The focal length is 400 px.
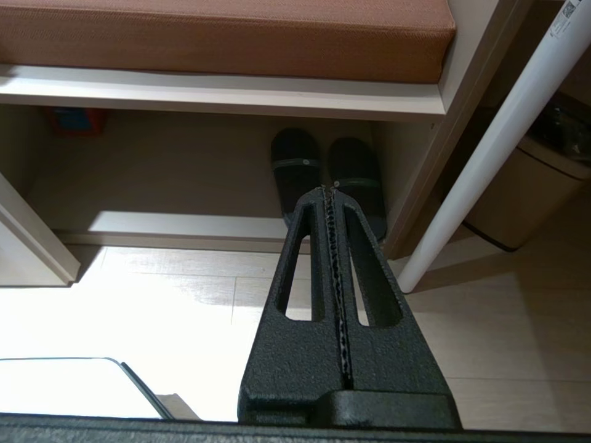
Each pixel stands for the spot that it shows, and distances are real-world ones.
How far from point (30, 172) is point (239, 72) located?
595 mm

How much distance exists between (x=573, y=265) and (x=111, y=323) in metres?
1.02

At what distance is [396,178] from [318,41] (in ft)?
1.13

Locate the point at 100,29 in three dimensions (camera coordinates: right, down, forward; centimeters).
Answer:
(-24.9, -24.5, 49.7)

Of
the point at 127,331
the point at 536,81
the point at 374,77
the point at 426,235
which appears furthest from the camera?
the point at 127,331

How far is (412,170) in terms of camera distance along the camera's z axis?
678mm

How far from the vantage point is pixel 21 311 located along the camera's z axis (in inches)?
30.88

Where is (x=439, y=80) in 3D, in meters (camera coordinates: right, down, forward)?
(0.202, -0.197, 0.560)

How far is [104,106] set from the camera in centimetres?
53.5

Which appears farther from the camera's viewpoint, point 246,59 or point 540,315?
point 540,315

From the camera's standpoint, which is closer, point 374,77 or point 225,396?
point 374,77

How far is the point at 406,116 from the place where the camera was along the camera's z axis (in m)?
0.54

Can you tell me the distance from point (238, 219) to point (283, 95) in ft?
1.23

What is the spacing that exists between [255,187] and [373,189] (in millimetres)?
263

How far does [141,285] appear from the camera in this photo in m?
0.83

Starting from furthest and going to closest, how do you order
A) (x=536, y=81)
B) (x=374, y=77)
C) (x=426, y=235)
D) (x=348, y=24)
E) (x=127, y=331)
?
(x=127, y=331), (x=426, y=235), (x=374, y=77), (x=348, y=24), (x=536, y=81)

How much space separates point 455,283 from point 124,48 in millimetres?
768

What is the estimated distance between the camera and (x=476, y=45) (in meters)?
0.45

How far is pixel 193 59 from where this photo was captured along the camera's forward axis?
0.53 m

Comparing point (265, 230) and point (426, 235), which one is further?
point (265, 230)

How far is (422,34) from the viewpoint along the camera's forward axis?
1.651 feet

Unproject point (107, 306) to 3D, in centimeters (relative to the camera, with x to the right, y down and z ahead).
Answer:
(-38.8, 17.4, 80.3)

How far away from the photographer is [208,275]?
85.0 centimetres
